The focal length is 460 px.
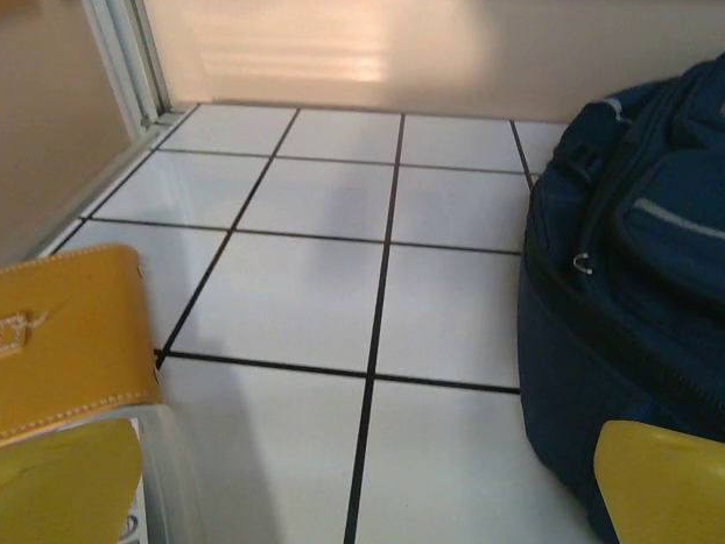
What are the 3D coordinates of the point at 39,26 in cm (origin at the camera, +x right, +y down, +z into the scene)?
(-25.2, -19.2, 35.6)

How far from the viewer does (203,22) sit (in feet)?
1.43

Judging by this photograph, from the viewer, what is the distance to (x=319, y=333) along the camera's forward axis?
9.02 inches

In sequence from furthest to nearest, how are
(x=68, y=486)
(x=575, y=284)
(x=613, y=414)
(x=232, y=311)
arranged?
(x=232, y=311), (x=575, y=284), (x=613, y=414), (x=68, y=486)

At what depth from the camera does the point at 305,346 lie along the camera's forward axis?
8.79 inches

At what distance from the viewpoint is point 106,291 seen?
22.0 cm

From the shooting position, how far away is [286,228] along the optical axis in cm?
29.6

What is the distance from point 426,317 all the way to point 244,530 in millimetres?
128

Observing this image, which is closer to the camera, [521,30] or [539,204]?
[539,204]

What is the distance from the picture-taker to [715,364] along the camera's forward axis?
16.1 centimetres

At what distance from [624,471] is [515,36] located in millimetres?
422

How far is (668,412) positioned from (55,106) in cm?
44.8

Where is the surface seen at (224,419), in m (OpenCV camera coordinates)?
(-0.058, 0.062, 0.193)

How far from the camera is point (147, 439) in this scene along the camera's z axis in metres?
0.17

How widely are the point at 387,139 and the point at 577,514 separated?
12.20 inches

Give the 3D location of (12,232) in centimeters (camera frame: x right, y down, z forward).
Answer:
(-24.2, -2.7, 31.3)

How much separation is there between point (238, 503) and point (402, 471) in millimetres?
62

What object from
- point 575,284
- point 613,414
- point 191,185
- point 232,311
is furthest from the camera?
point 191,185

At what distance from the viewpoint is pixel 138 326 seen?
213 mm

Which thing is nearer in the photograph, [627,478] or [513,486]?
[627,478]

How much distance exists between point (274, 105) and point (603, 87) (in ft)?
1.02

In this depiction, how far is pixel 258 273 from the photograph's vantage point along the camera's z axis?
0.862 feet

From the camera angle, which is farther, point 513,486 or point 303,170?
point 303,170
